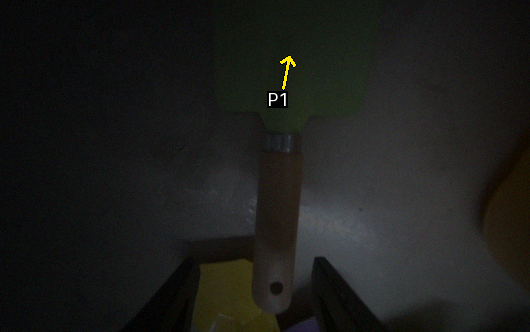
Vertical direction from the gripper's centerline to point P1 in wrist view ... up
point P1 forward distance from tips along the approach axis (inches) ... 1.5
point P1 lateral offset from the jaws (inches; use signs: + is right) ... +0.6
